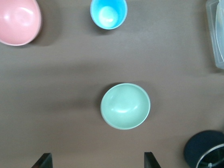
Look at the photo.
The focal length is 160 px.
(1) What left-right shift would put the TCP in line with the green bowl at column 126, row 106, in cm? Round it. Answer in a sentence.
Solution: The arm's lateral step to align the jaws with the green bowl at column 126, row 106 is 6 cm to the right.
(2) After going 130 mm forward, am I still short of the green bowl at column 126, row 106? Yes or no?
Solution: yes
